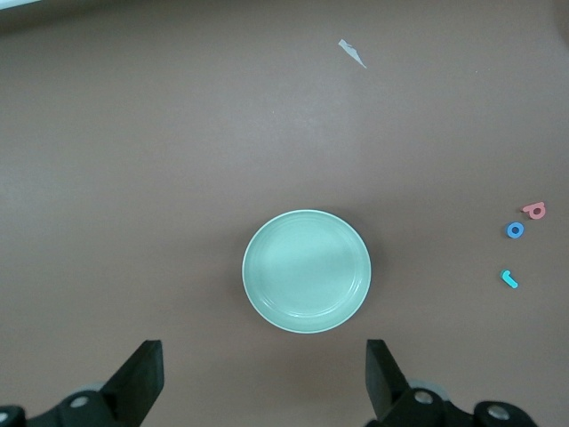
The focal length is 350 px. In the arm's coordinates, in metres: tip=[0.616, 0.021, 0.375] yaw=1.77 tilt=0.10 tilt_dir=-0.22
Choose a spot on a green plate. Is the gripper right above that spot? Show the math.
Green plate: pixel (307, 266)
Where the gripper would land: (290, 215)
Gap right in the picture ~ 0.025 m
Gap up in the picture ~ -0.086 m
Picture right, in the arm's axes = (cos(yaw), sin(yaw)) = (cos(1.77), sin(1.77)) = (-0.198, 0.980)
Picture up, in the arm's axes = (-sin(yaw), cos(yaw)) = (-0.980, -0.198)
Move = gap right * picture right + gap up * picture up = 0.025 * (-0.198, 0.980) + (-0.086) * (-0.980, -0.198) = (0.079, 0.042) m
New position = tip + move = (0.616, 0.021) + (0.079, 0.042) = (0.695, 0.063) m
Length of the move = sqrt(0.079**2 + 0.042**2) = 0.089 m
Lined up (within 0.02 m)? 0.089 >= 0.02, so no
